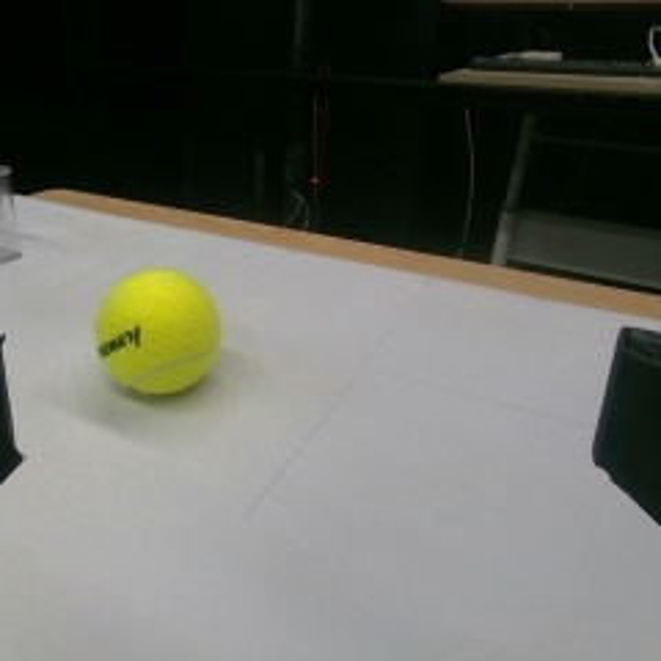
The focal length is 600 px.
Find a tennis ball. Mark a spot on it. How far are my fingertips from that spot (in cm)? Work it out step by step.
Where the fingertips would meet: pixel (299, 365), depth ≈ 11.2 cm
Tennis ball: pixel (158, 323), depth ≈ 28.8 cm
Ahead = object depth - fingertip depth = 28.8 - 11.2 = 17.6 cm
Right of the fingertips ≈ -5.4 cm
Down from the fingertips ≈ -1.0 cm
Total distance = √(ahead² + right² + down²) = √(17.6² + (-5.4)² + (-1.0)²) = 18.4 cm
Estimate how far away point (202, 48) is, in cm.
143.6
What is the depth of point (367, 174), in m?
1.771
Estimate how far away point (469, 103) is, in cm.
101.1
